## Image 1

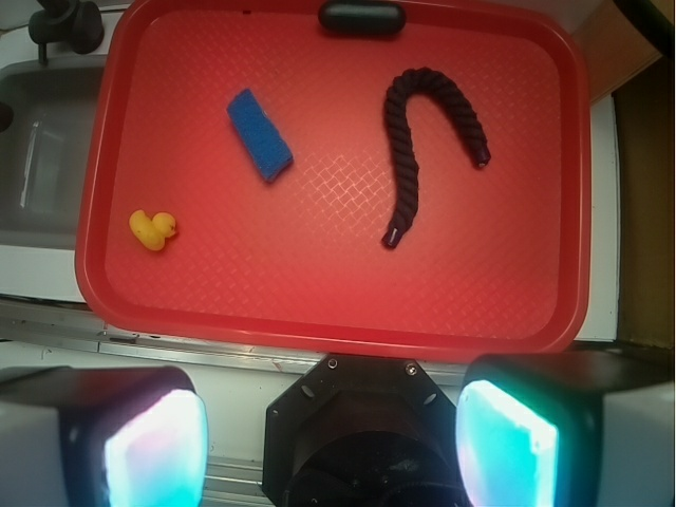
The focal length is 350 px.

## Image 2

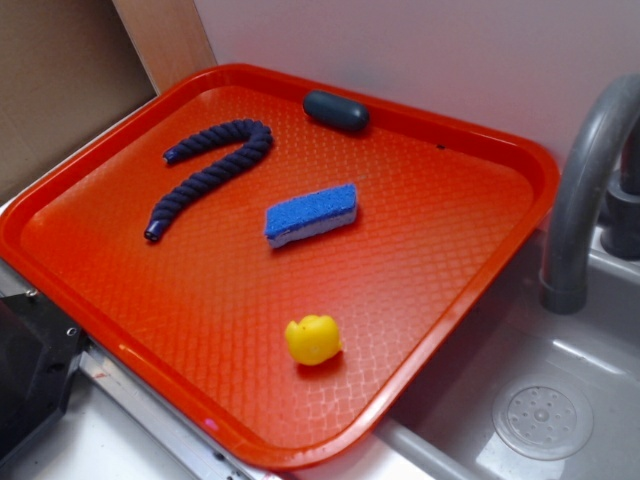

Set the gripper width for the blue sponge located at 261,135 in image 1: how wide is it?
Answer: 2.9 cm
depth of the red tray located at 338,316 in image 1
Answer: 28.2 cm
